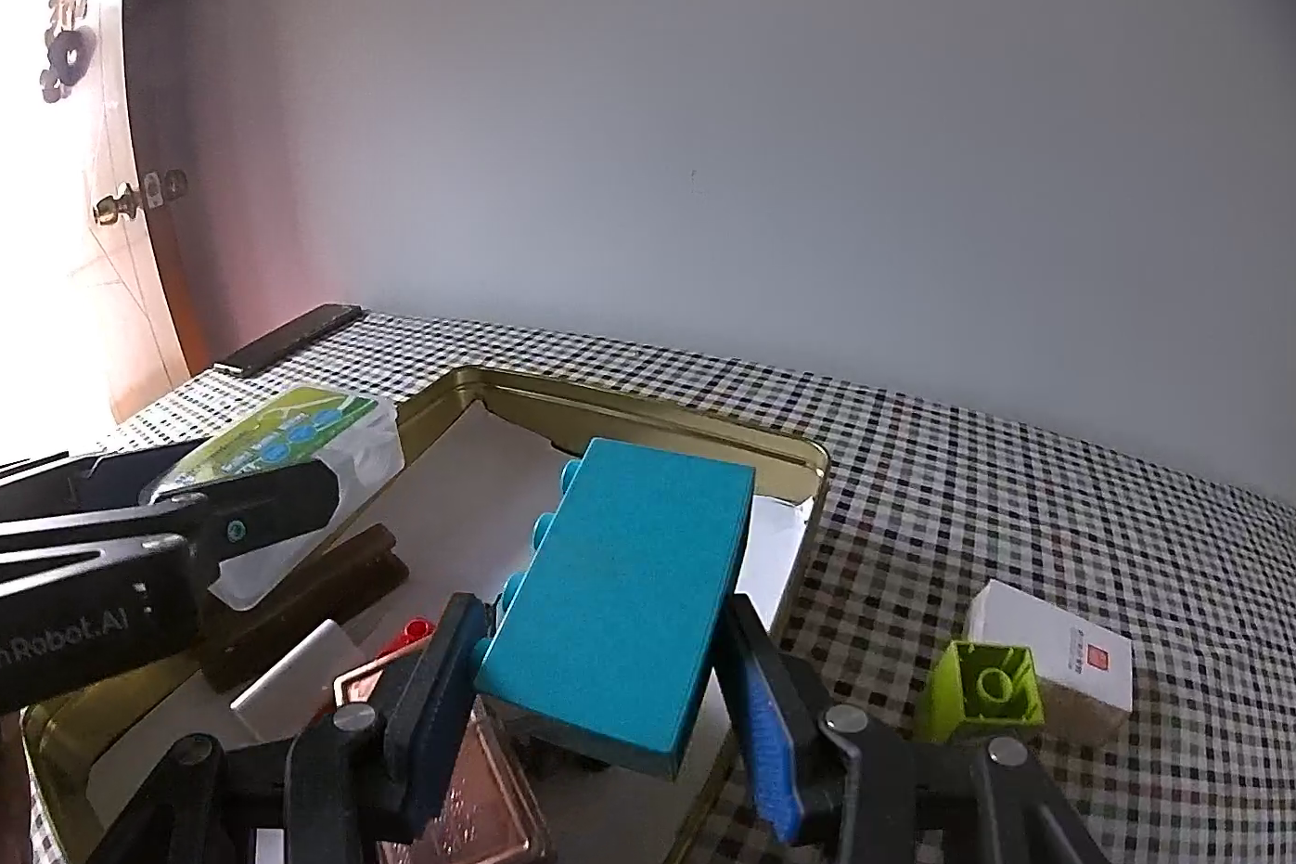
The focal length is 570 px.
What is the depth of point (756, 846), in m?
0.136
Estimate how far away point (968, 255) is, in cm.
29.7
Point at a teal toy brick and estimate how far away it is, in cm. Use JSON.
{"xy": [601, 643], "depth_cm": 9.5}
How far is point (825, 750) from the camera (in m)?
0.069
